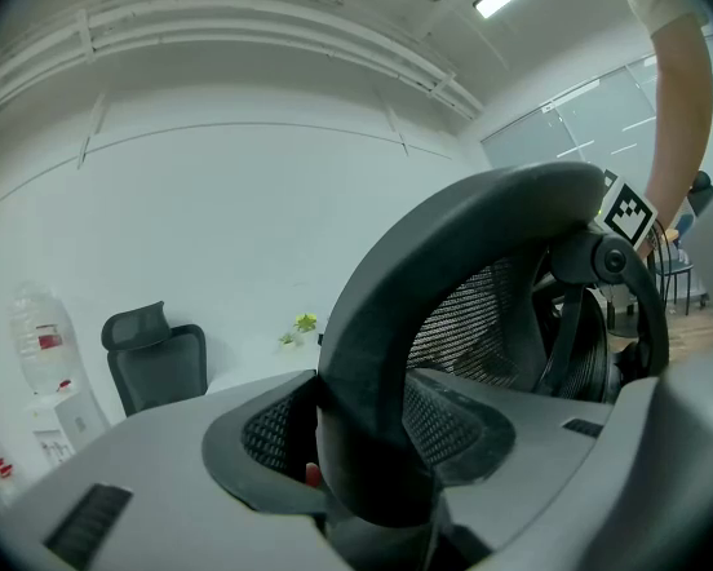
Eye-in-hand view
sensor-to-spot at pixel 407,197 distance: 1.73 m.
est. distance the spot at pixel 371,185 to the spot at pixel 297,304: 1.14 m.
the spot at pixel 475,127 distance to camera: 2.27 m.
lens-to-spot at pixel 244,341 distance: 0.97 m.
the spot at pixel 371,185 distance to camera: 1.53 m.
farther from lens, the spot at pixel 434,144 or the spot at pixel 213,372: The spot at pixel 434,144.
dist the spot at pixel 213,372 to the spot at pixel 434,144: 3.26 m.
